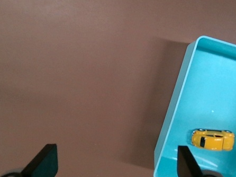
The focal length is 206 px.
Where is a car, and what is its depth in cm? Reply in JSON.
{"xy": [213, 140], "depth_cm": 48.9}
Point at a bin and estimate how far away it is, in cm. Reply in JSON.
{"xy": [175, 101], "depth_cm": 44.2}
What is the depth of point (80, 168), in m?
0.540
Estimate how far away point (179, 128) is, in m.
0.527
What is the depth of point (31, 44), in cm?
50.4
